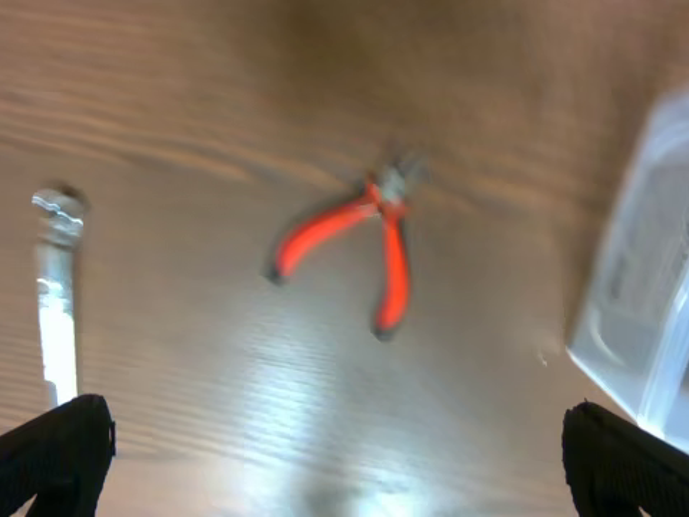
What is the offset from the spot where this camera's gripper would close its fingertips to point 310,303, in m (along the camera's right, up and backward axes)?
(-0.018, 0.007, -0.183)

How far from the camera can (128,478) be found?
294mm

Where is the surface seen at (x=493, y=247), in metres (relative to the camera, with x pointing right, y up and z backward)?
(0.088, 0.006, -0.276)

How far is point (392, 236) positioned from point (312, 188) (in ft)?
0.177

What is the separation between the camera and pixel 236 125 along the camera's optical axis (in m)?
0.262

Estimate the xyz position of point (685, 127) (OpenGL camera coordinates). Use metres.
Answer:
(0.167, 0.064, -0.228)

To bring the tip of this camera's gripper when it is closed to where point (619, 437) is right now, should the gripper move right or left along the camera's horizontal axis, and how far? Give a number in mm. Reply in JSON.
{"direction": "right", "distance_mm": 48}

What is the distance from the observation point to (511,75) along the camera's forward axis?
0.261 metres

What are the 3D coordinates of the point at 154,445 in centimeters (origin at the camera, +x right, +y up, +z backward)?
(-12.0, -11.8, -29.1)

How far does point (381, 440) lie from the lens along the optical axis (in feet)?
0.964

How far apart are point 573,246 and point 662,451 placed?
0.744 ft

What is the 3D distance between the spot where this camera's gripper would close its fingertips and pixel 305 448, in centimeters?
21.7

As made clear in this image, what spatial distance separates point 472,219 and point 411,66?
0.093 meters

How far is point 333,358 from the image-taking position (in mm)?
284

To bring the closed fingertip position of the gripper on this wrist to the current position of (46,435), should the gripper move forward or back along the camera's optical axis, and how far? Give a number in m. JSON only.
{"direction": "back", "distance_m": 0.020}

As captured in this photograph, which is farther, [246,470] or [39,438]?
[246,470]

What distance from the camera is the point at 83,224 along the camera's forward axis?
0.267 m

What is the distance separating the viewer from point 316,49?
256 mm

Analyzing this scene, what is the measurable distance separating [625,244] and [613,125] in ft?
0.240

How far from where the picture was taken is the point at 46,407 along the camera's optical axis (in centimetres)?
28.5

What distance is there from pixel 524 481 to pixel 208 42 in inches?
12.96

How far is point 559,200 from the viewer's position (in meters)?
0.273

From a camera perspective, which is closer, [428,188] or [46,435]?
[46,435]

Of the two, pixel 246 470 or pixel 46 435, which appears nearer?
pixel 46 435
